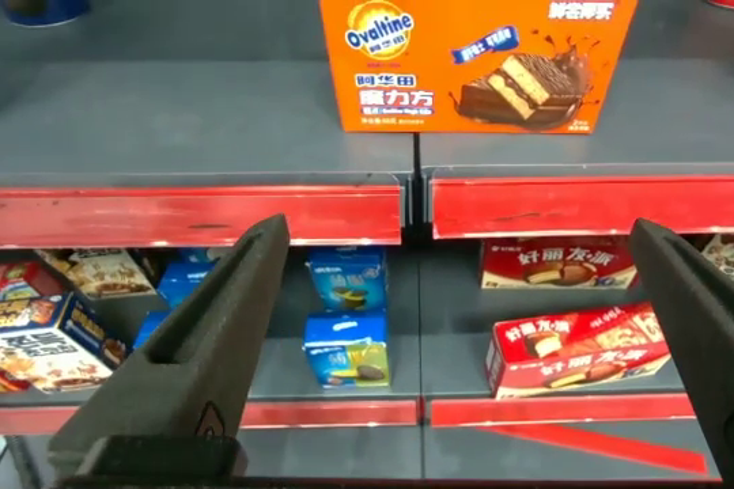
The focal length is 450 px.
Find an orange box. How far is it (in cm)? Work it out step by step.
Location: (449, 65)
Opposite edges: (330, 66), (615, 66)
Span in pixels = 615 - 330 = 285 px
Actual span ≈ 17.7 cm
Distance = focal length * actual span / span in pixels = 450 * 17.7 / 285 = 27.9 cm
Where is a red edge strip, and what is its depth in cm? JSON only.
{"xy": [572, 439], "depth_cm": 79.7}
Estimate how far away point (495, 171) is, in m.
0.299
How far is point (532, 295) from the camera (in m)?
0.696
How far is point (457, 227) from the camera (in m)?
0.300
